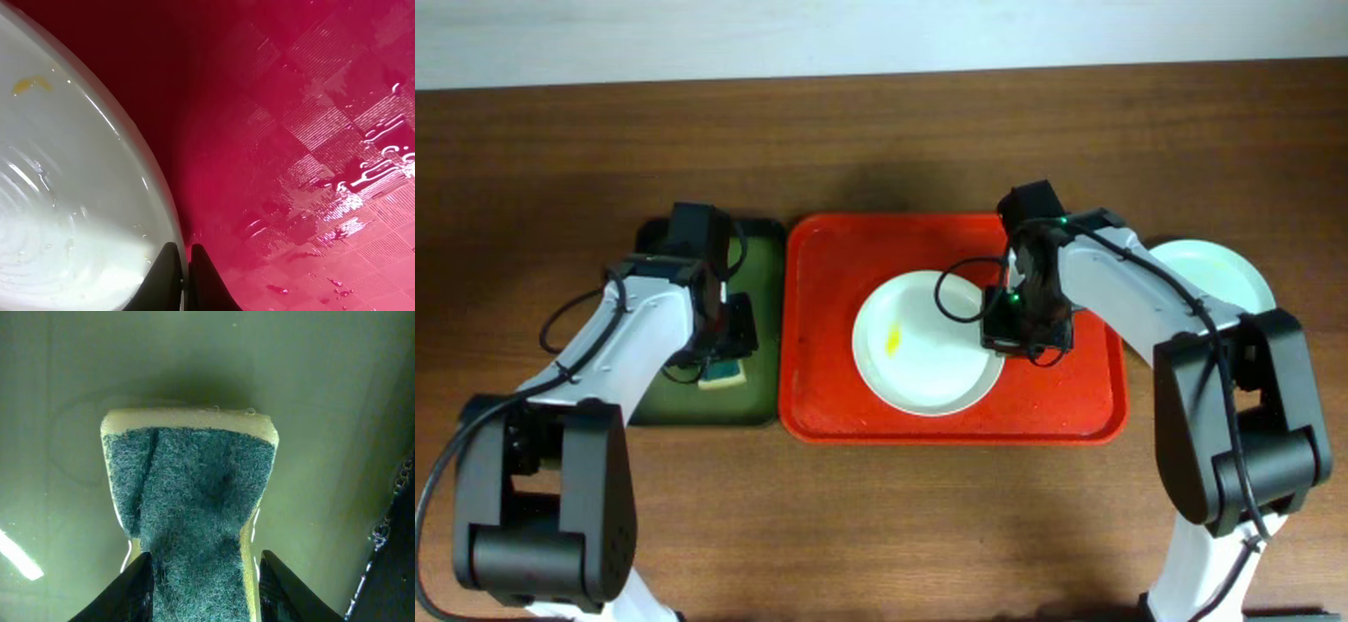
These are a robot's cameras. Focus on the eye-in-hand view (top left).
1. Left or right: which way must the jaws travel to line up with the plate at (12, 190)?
left
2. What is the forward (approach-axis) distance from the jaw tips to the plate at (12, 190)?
about 0.015 m
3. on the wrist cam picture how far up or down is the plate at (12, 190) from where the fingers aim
up: 0.017 m
